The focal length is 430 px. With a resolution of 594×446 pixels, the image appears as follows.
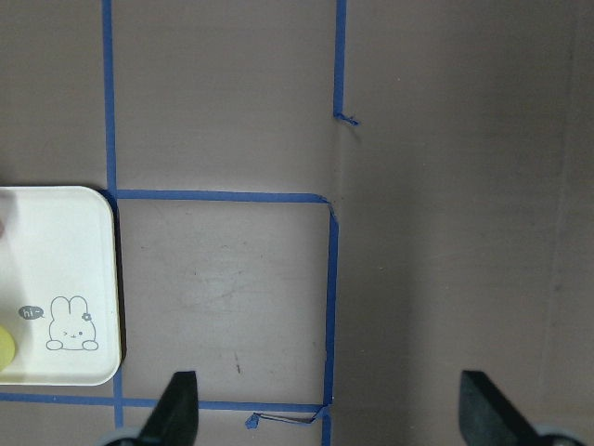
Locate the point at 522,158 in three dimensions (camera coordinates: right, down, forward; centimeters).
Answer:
(23.4, -6.9, 45.0)

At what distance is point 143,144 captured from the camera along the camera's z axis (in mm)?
457

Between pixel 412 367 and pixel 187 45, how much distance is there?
16.62 inches

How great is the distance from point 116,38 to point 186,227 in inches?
8.14

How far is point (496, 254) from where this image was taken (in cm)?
46.4

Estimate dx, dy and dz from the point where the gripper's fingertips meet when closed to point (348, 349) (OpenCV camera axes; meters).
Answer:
(0.043, 0.082, 0.321)

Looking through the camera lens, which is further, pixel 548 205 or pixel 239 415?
pixel 239 415

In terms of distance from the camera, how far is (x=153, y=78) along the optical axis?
0.448 meters

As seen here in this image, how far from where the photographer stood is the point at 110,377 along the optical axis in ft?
1.581

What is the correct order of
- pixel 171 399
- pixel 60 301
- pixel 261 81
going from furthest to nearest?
pixel 60 301 → pixel 261 81 → pixel 171 399

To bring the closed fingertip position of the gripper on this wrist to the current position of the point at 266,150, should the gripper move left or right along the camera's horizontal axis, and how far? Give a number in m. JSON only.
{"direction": "left", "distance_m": 0.047}

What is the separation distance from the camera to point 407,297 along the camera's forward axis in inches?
18.58

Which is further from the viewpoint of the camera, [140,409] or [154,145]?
[140,409]

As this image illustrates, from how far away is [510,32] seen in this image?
1.425 feet

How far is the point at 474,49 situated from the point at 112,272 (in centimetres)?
44.8

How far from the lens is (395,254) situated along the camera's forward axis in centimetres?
46.6

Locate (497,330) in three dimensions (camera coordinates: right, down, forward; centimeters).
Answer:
(21.9, 11.6, 47.5)

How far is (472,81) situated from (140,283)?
0.414m

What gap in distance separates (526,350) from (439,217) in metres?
0.180

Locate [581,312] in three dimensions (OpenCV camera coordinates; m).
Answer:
(0.309, 0.096, 0.470)

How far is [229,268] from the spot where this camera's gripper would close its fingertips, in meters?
0.324

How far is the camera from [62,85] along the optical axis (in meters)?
0.450

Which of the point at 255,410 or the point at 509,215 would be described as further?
the point at 255,410

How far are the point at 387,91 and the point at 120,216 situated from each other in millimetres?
314

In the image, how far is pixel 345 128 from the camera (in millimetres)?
450

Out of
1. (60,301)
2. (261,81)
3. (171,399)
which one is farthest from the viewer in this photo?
(60,301)

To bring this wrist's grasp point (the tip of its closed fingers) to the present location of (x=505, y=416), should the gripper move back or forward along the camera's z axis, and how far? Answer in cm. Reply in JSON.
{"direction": "back", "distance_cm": 4.5}
